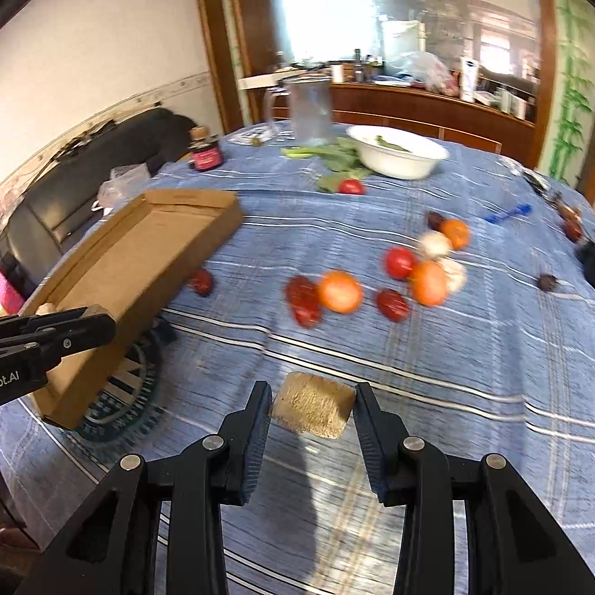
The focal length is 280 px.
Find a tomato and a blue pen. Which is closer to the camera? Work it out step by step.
Tomato: at (399, 262), depth ≈ 22.6 cm
Blue pen: at (516, 212), depth ≈ 30.4 cm
Depths: 22.6 < 30.4
Closer to the camera: tomato
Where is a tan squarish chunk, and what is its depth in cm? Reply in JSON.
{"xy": [314, 409], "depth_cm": 10.0}
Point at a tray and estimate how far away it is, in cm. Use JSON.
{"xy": [154, 242], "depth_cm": 31.8}
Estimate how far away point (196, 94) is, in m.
1.174
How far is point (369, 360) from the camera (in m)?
0.197
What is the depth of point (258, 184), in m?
0.356
